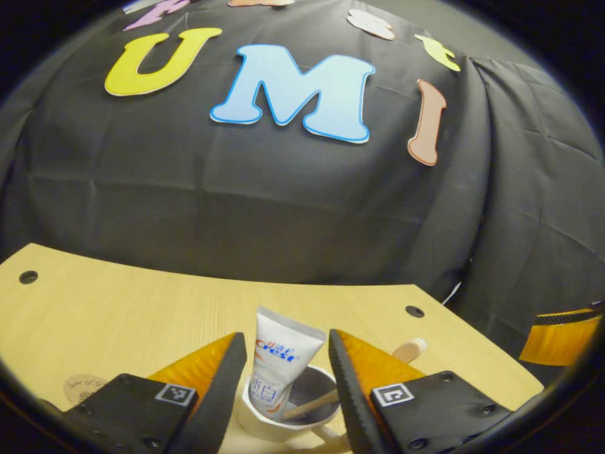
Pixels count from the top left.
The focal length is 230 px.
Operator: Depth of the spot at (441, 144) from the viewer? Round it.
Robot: 65 cm.
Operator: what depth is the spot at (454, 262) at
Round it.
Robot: 82 cm.
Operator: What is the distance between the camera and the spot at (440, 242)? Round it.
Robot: 76 cm.
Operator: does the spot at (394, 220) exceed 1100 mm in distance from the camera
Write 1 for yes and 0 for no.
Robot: 0
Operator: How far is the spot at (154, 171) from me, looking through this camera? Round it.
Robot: 46 cm.
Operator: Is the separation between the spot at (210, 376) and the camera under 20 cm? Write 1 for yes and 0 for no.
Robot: 1
